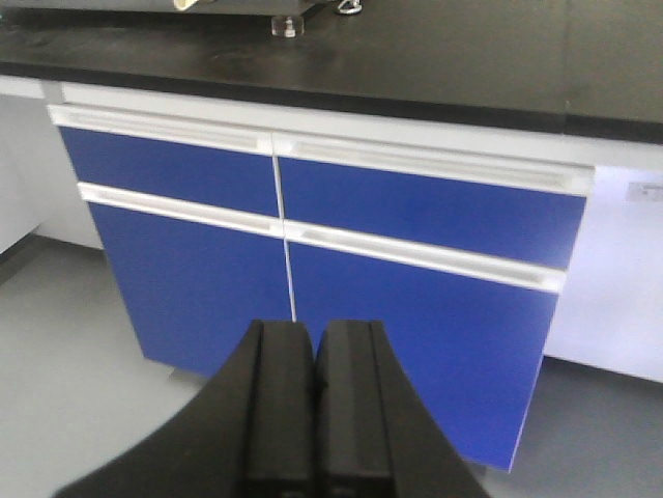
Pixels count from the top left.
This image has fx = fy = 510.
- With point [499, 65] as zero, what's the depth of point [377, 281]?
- 0.128 m
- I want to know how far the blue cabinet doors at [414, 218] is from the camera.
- 0.677 m
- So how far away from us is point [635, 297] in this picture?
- 1.034 m
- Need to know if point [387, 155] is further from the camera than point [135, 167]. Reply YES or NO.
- NO
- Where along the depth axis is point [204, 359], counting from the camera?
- 1.090 m
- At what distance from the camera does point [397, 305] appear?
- 0.778 m
